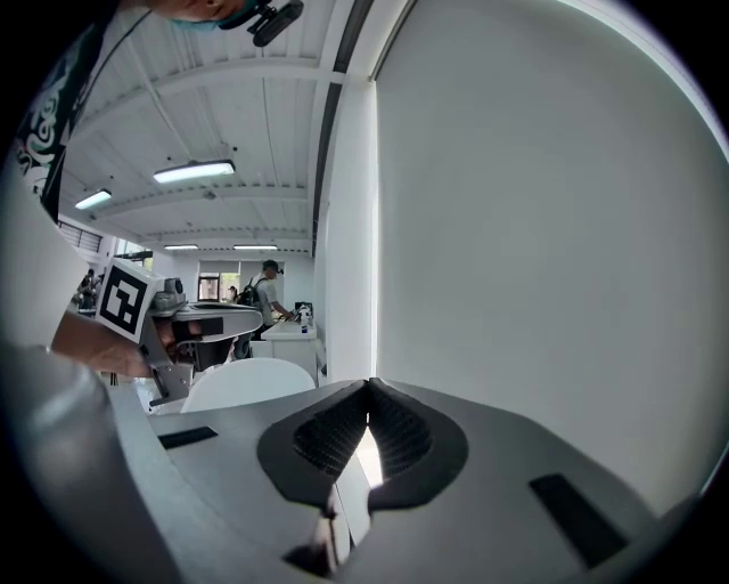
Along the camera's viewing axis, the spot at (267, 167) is 97 in out.
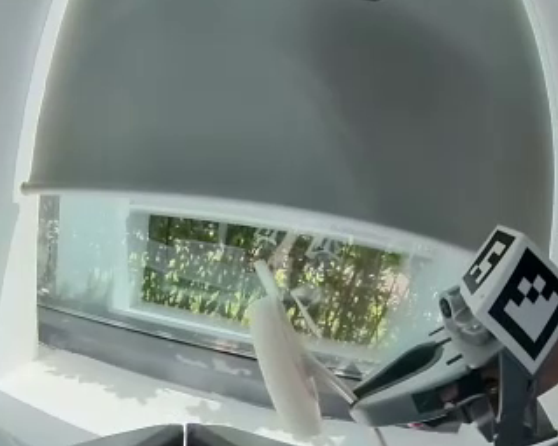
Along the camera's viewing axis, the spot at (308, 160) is 13 in out.
